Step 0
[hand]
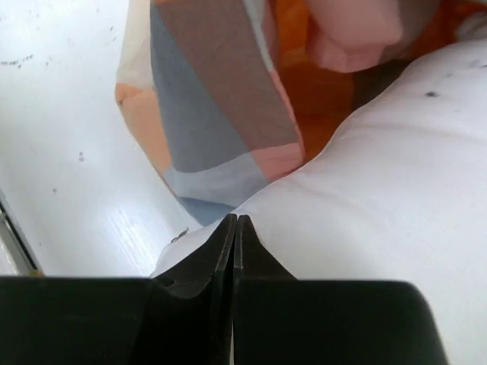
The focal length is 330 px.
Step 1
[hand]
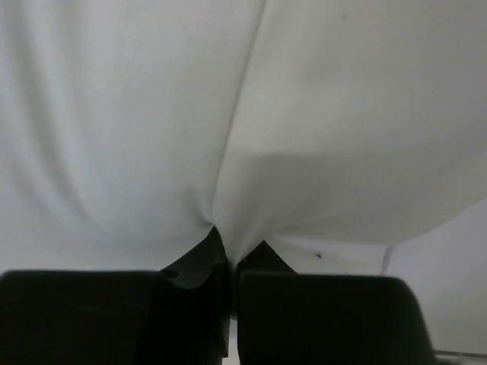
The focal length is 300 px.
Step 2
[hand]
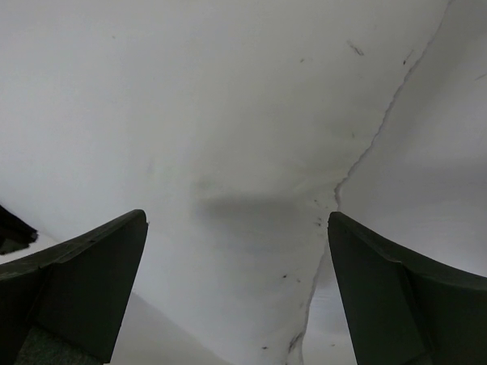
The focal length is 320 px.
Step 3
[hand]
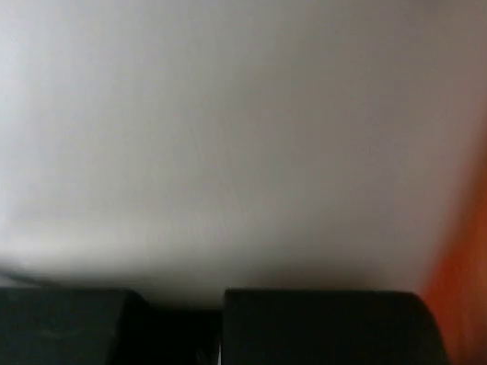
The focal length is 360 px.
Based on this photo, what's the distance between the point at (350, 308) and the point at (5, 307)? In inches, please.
My estimate is 1.2 inches.
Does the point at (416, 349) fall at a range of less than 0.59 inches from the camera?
nope
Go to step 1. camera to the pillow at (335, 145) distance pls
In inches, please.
Close to 5.9 inches.
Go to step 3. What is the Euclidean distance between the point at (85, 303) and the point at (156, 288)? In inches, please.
Estimated: 0.5 inches.
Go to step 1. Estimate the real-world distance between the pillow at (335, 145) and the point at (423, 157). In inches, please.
That's roughly 1.8 inches.
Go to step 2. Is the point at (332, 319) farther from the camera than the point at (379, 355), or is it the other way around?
The point at (332, 319) is the farther one.
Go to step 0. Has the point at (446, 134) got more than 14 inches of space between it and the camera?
nope
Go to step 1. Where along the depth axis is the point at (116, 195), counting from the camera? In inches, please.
The point at (116, 195) sits about 6.3 inches away.
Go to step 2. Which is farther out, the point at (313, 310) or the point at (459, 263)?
I'd go with the point at (313, 310).
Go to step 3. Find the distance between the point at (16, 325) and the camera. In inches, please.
I'd estimate 1.2 inches.
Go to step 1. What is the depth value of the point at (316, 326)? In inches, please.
Estimated at 1.2 inches.
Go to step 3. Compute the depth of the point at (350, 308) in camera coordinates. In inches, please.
It's about 1.3 inches away.
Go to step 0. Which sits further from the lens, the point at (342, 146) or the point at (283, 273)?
The point at (342, 146) is the more distant one.
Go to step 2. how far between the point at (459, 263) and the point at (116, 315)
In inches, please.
Best guess: 11.9 inches.
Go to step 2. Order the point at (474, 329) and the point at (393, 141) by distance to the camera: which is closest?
Looks like the point at (474, 329).
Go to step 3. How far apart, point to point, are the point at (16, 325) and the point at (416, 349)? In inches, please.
About 1.4 inches, straight-line.
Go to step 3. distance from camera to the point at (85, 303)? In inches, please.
Maybe 1.3 inches.
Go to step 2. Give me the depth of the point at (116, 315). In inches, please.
Around 4.7 inches.
